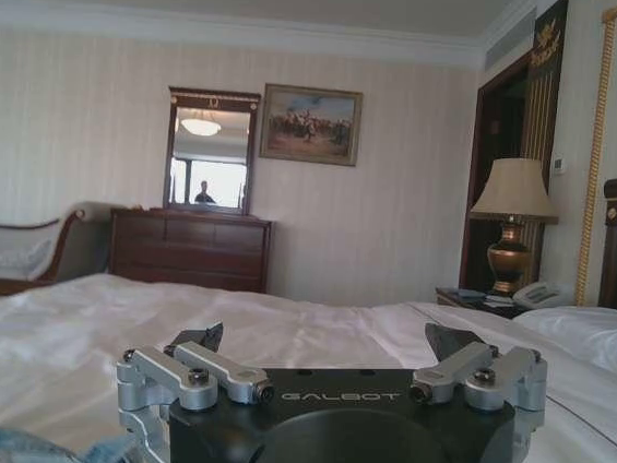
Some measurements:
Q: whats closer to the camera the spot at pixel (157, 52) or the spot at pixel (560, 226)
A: The spot at pixel (560, 226)
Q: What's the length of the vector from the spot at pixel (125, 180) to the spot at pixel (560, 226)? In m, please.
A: ~3.16 meters
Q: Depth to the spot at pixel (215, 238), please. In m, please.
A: ~3.08 meters
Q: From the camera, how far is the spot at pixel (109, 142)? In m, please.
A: ~3.53 meters
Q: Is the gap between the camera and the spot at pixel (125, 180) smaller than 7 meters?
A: Yep
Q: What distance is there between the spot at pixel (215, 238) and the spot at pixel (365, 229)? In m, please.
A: ~1.24 meters
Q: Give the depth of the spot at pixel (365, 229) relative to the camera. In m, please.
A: ~3.57 meters
